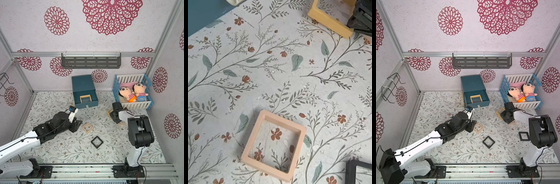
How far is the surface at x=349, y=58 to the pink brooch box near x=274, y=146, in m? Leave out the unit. 0.200
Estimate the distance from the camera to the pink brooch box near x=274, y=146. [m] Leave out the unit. 0.331
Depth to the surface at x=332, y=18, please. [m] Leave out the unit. 0.411
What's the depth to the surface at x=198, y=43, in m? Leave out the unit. 0.375
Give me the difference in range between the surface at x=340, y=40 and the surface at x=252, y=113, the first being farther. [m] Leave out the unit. 0.077
